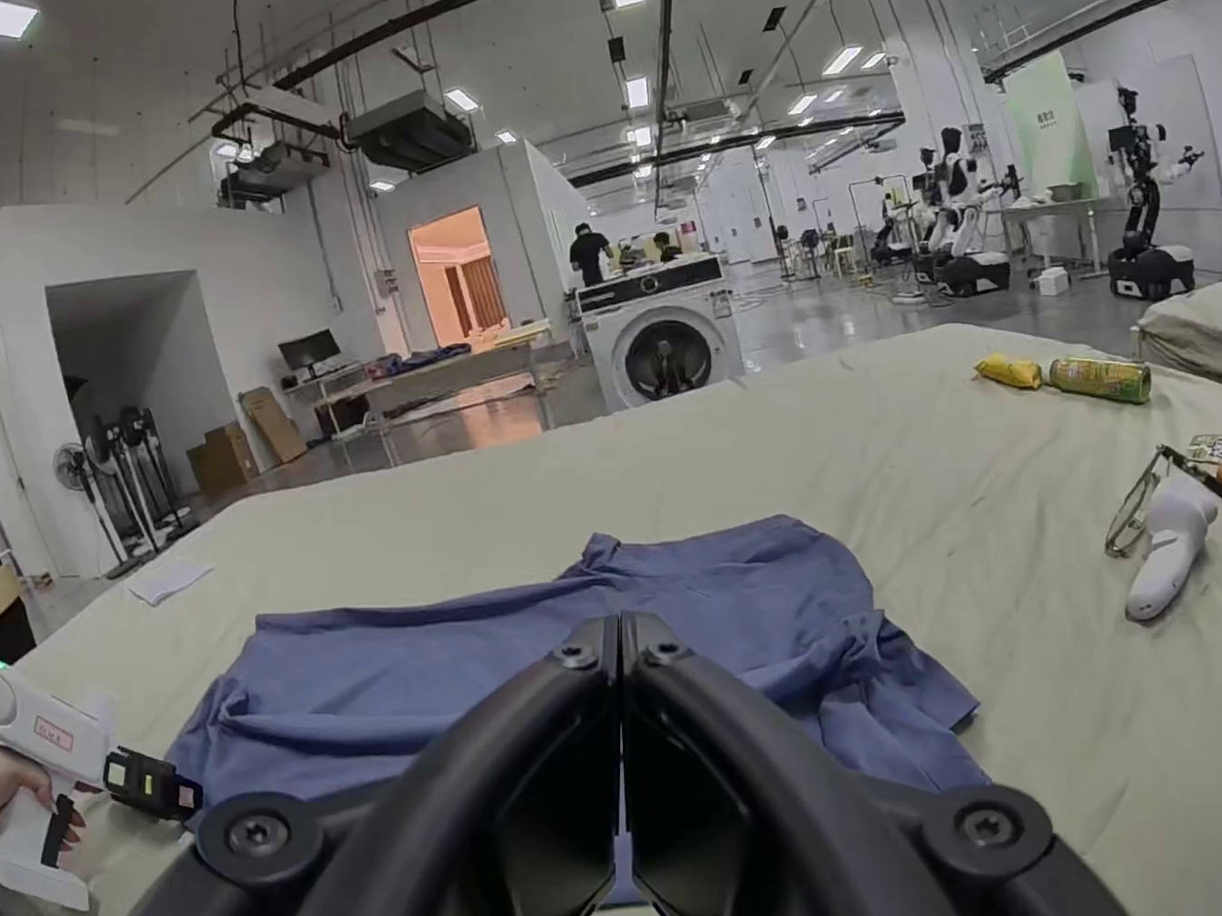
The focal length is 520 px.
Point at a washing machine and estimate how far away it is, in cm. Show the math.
Pixel: (659, 326)
Edges: (591, 350), (732, 309)
Size in the image = sqrt((732 - 591)^2 + (350 - 309)^2) = 147 px
True size ≈ 59.3 cm
Depth = focal length * true size / size in the image = 520 * 59.3 / 147 = 209.8 cm
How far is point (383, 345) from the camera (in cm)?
637.6
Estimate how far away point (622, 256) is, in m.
6.551
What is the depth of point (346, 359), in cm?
631.5
